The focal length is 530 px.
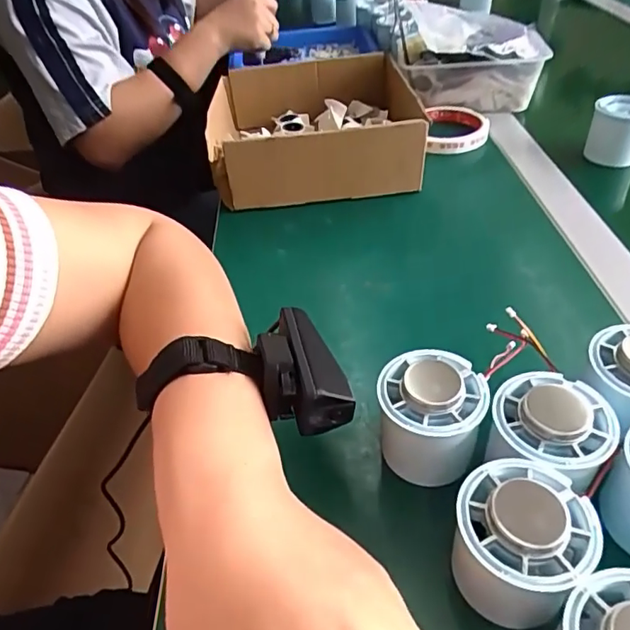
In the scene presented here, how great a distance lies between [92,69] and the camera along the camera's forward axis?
24.86 inches

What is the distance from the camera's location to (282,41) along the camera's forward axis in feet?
2.793

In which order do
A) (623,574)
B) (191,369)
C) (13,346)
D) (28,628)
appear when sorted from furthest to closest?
(28,628) > (13,346) > (191,369) > (623,574)

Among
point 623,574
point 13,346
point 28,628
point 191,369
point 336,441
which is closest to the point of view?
point 623,574

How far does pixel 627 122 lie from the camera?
0.502 metres

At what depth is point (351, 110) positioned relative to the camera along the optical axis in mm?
589

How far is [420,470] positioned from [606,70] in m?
1.176

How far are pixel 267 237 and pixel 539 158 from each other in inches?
13.53

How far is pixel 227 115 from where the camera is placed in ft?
1.964

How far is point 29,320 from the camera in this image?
27.9 cm

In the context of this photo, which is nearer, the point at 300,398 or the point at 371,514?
the point at 300,398

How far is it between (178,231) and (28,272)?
116 millimetres

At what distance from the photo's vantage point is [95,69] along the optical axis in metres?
0.633

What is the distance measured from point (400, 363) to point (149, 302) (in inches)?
6.22

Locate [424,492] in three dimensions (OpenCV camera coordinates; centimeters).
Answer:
(5.9, 9.6, 28.6)

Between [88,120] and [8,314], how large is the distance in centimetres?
45.3

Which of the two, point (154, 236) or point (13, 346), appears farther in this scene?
point (154, 236)

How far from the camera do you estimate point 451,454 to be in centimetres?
26.2

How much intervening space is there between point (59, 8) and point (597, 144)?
606 mm

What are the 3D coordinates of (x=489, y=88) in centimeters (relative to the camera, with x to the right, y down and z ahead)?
(20.4, -26.5, 61.7)

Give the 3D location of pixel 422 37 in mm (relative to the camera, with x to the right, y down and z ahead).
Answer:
(119, -306, 580)

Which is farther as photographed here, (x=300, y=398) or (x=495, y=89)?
(x=495, y=89)

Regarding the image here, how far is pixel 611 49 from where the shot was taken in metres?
1.063
